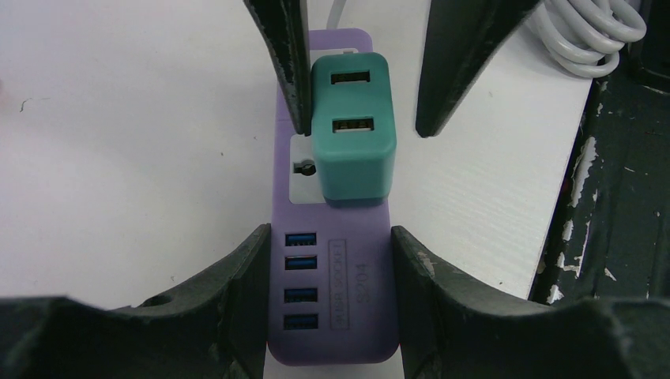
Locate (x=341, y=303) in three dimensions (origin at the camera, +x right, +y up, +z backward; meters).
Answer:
(0.000, -0.041, -0.125)

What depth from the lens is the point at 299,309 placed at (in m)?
0.125

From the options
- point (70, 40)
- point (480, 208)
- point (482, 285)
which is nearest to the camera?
point (482, 285)

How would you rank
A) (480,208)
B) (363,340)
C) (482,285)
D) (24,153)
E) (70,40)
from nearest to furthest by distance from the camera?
(482,285) < (363,340) < (480,208) < (24,153) < (70,40)

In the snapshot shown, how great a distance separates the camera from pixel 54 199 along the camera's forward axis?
183 mm

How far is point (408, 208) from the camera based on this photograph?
6.90 inches

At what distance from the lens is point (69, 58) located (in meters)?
0.229

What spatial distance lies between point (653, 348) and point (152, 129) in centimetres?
22.6

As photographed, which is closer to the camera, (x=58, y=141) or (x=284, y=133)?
(x=284, y=133)

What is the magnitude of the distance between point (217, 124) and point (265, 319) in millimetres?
135

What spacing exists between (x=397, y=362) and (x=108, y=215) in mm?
162

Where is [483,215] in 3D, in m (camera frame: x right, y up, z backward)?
(0.072, -0.012, -0.173)

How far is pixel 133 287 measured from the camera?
162mm

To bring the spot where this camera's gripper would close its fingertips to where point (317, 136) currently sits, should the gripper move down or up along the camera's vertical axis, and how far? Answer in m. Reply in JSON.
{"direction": "up", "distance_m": 0.034}

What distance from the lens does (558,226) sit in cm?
16.9

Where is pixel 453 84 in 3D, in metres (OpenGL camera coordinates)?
(0.031, 0.029, -0.092)

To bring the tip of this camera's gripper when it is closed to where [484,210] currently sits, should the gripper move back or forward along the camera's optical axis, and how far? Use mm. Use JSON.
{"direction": "forward", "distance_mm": 24}

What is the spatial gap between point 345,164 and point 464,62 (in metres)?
0.042

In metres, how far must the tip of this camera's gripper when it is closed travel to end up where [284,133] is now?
0.050

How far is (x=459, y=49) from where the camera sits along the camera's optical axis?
8.6 centimetres

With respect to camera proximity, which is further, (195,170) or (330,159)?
(195,170)

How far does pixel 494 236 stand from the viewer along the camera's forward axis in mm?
168

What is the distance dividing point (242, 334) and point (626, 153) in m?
0.213

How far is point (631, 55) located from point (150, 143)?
295 millimetres

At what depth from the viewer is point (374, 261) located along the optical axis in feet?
0.426

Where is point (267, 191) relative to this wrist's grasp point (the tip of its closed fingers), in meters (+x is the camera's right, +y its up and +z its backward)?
(-0.037, 0.018, -0.032)

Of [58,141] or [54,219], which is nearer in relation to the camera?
[54,219]
